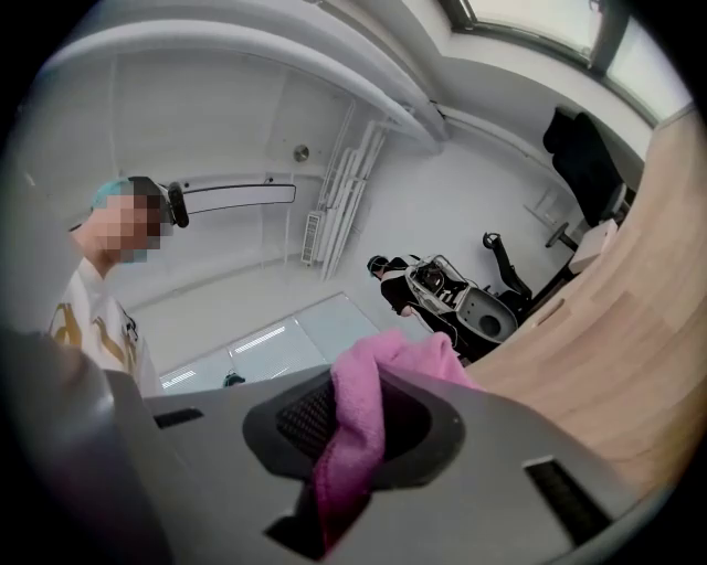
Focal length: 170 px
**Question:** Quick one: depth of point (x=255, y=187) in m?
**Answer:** Approx. 1.38 meters.

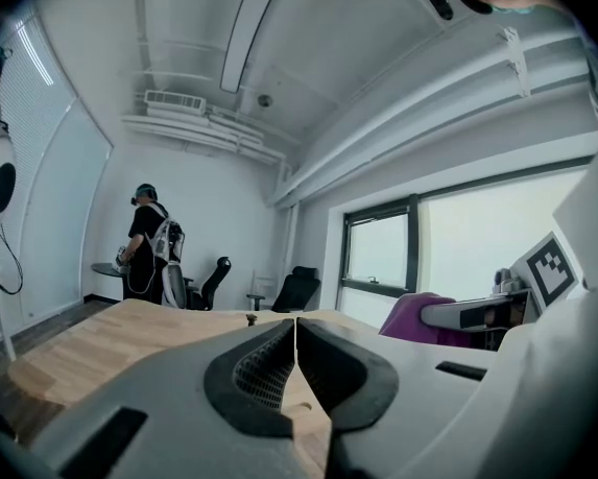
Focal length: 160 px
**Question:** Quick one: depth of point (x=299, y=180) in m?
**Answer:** Approx. 1.74 meters.

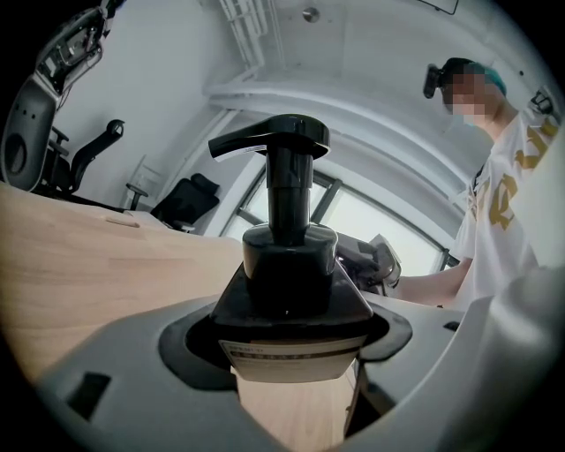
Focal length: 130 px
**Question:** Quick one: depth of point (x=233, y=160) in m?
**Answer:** Approx. 1.40 meters.

